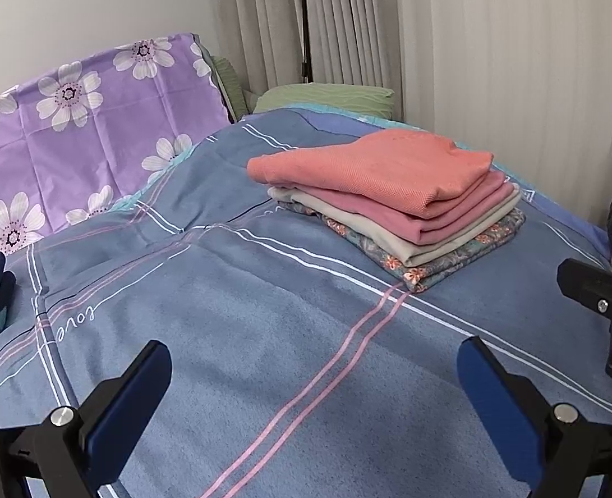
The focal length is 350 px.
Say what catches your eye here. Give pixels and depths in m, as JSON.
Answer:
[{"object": "blue bedspread", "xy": [265, 328], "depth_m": 0.311}, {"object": "green pillow", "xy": [321, 97], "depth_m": 0.991}, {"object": "purple flowered pillow", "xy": [30, 159], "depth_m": 0.785}]

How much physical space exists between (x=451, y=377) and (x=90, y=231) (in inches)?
29.65

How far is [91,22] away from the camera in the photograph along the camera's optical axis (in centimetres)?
94.3

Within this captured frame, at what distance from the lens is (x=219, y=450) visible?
22.1cm

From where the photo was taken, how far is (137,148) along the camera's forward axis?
3.295 ft

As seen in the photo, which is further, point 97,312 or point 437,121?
point 437,121

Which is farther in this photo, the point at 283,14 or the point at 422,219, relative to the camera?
the point at 283,14

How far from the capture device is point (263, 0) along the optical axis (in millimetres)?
1115

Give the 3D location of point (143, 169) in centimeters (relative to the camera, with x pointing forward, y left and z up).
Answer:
(101.2, 52.7, 25.5)

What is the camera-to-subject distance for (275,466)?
0.677 ft

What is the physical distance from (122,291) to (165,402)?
19.2 cm

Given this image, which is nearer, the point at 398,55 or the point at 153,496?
the point at 153,496

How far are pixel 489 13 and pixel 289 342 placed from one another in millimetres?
991

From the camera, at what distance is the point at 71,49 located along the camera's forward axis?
927 mm

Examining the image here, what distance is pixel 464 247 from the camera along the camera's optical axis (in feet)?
1.13

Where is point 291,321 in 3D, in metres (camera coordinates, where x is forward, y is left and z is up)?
(0.310, 0.013, -0.066)

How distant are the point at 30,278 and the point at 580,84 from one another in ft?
4.47

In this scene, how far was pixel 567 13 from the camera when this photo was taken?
543 mm
